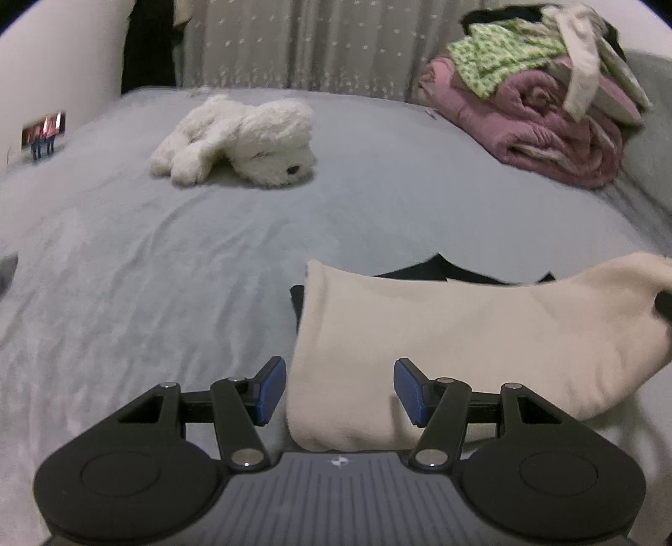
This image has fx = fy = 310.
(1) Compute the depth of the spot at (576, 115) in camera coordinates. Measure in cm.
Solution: Roughly 55.1 cm
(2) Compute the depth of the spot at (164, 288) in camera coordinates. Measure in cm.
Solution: Roughly 24.7 cm
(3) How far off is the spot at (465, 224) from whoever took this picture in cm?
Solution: Roughly 40.2 cm
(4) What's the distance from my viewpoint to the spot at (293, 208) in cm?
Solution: Roughly 37.3 cm
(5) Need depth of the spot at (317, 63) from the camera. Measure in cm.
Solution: Roughly 179.1 cm
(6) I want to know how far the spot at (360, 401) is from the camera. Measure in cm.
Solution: Roughly 16.6 cm
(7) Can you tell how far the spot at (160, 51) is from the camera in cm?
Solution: Roughly 151.5 cm
